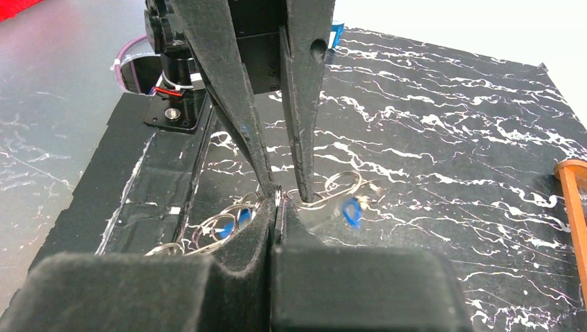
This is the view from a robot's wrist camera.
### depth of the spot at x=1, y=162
13.1 in

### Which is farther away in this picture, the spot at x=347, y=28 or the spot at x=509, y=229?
The spot at x=347, y=28

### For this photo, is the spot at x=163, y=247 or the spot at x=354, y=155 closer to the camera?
The spot at x=163, y=247

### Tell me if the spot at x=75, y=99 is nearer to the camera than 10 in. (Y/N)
N

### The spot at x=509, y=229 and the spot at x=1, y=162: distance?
25.2 in

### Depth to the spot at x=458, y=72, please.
24.7 in

